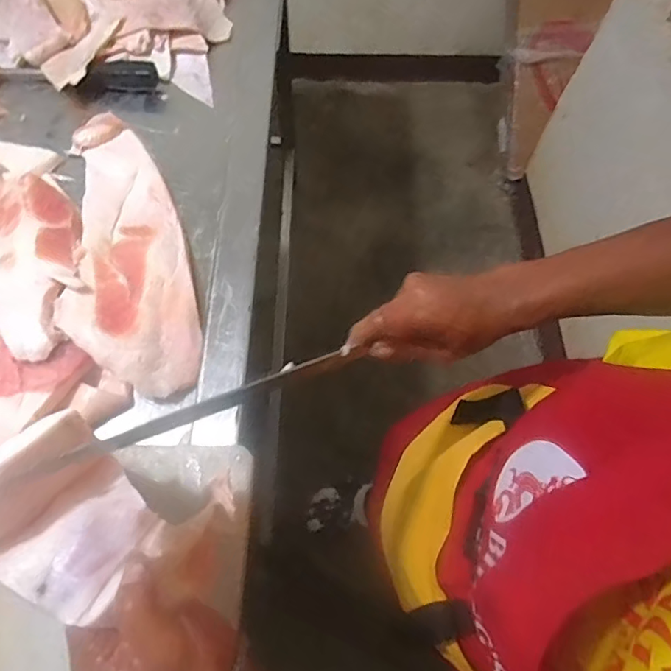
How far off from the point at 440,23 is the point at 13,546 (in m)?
1.887

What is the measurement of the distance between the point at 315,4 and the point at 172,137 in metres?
1.219

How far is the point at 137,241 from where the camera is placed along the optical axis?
1.998 feet

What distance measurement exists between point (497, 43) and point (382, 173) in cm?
58.7

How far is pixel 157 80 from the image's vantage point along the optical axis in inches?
28.66

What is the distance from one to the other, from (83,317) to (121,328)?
3.8cm

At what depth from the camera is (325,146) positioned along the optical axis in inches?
68.41

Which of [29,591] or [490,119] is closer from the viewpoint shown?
[29,591]

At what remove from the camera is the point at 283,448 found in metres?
1.235

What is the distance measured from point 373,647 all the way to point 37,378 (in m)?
0.970

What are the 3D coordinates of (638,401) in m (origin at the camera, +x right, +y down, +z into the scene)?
(0.175, 0.037, 0.307)

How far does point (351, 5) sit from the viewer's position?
1.653m

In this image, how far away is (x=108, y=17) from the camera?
73.4 centimetres

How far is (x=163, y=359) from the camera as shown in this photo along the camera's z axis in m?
0.553

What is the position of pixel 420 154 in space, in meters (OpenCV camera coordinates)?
(0.289, -0.615, 1.780)

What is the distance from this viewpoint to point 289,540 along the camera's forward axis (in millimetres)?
1205

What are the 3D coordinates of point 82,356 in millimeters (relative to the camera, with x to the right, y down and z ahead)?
(-260, 22, 544)

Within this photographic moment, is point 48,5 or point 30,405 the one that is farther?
point 48,5

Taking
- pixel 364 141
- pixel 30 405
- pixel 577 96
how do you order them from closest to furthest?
pixel 30 405
pixel 577 96
pixel 364 141

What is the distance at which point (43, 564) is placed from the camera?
11.97 inches

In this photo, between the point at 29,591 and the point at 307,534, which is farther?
the point at 307,534

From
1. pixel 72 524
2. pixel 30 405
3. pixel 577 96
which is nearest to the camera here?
pixel 72 524

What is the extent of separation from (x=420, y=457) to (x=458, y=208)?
4.163 feet
